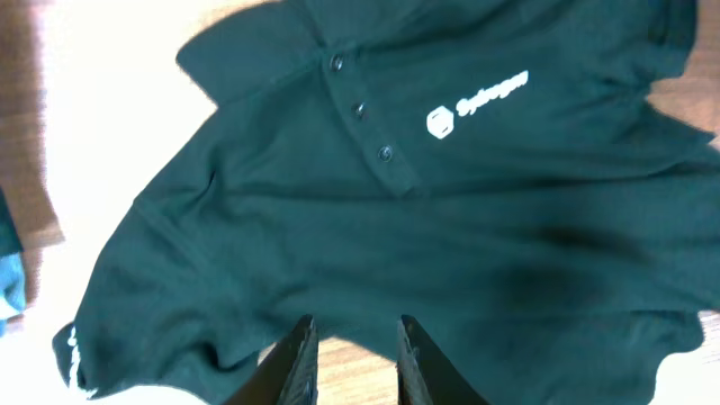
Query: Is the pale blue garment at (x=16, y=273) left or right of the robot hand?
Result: Left
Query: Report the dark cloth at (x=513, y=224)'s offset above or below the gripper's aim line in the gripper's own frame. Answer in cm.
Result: 8.1 centimeters down
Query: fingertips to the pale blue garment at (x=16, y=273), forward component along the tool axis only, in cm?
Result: 12.3 centimeters
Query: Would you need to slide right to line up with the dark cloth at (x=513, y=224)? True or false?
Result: True
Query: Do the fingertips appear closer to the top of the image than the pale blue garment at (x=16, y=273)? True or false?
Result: False
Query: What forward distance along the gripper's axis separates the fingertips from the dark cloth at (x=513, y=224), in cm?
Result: 20.1 centimeters
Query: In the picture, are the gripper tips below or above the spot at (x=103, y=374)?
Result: Above
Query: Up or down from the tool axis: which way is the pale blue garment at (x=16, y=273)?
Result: Down
